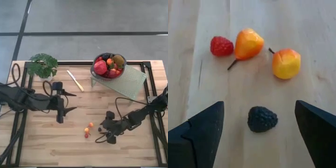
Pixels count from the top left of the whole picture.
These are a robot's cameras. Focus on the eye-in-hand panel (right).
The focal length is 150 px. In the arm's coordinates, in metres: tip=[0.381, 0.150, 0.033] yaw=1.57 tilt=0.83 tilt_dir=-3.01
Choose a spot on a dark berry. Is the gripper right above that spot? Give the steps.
Dark berry: at (262, 118)
Going straight down, the gripper lands at: (265, 117)
Error right in the picture ≈ -0.002 m
Error up in the picture ≈ -0.001 m
Picture right, in the arm's axes = (cos(yaw), sin(yaw)) = (cos(1.57), sin(1.57)) = (0.001, 1.000)
Picture up, in the arm's axes = (-sin(yaw), cos(yaw)) = (-1.000, 0.001)
Move = error right * picture right + error up * picture up = -0.002 * (0.001, 1.000) + (-0.001) * (-1.000, 0.001) = (0.001, -0.002) m
Goal = tip + move = (0.381, 0.150) + (0.001, -0.002) = (0.382, 0.148) m
Distance to move = sqrt(0.001^2 + (-0.002)^2) = 0.002 m
Lined up (within 0.02 m)? 0.002 < 0.02, so yes
